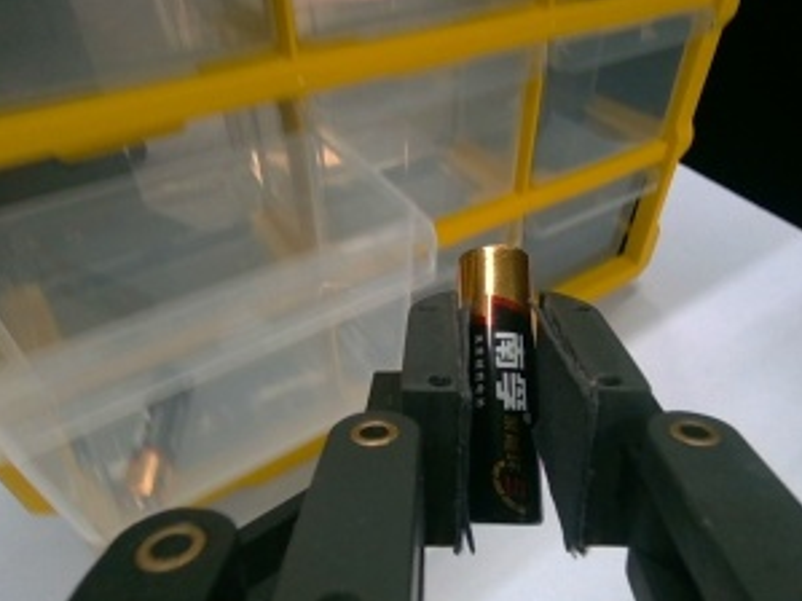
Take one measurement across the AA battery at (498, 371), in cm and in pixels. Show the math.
Real span ≈ 4.3 cm
Edge pixels: (493, 247), (505, 521)
Span in the image = √((505 - 493)² + (521 - 247)²) = 274 px
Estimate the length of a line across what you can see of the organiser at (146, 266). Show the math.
Real span ≈ 11.6 cm
Edge pixels: (144, 147), (226, 484)
Span in the image = √((226 - 144)² + (484 - 147)²) = 347 px
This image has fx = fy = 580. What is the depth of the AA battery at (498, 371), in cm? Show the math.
Distance from the camera = focal length × real span / span in the image = 580 × 4.3 / 274 = 9.1 cm
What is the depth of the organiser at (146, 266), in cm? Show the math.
Distance from the camera = focal length × real span / span in the image = 580 × 11.6 / 347 = 19.4 cm
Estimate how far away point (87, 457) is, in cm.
15.5
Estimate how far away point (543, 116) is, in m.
0.292
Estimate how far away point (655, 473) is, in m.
0.065
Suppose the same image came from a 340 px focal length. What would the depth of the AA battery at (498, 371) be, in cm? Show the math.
Distance from the camera = focal length × real span / span in the image = 340 × 4.3 / 274 = 5.3 cm
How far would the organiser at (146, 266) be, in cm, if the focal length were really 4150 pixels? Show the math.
Distance from the camera = focal length × real span / span in the image = 4150 × 11.6 / 347 = 138.7 cm
